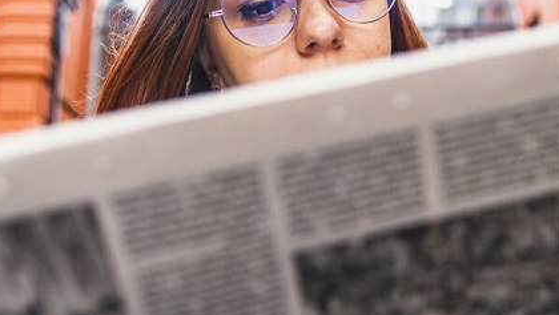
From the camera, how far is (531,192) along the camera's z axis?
45 centimetres

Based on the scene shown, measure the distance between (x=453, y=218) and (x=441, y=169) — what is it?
4 cm

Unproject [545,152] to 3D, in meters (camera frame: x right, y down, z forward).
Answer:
(0.20, 0.00, 0.43)

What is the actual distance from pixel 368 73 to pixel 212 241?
0.53 feet

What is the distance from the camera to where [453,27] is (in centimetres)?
939

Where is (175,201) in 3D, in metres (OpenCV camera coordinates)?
(-0.07, 0.03, 0.41)

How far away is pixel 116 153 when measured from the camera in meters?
0.39

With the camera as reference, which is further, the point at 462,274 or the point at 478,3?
the point at 478,3

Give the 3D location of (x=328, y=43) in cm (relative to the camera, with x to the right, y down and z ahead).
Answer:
(8, -19, 97)

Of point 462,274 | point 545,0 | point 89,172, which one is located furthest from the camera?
point 545,0

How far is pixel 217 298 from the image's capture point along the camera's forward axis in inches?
17.1

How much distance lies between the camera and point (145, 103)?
3.62 feet

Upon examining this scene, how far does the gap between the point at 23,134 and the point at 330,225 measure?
222 mm

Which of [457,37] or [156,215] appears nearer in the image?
[156,215]

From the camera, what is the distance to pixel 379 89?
41cm

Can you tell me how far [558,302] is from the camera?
483 millimetres

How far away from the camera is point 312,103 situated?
1.30 ft

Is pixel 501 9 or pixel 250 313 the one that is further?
pixel 501 9

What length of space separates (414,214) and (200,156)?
0.55 feet

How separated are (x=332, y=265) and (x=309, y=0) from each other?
2.07 ft

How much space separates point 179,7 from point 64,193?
776 mm

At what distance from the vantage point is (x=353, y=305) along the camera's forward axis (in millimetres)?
460

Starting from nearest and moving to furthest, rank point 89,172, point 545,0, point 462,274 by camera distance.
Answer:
1. point 89,172
2. point 462,274
3. point 545,0
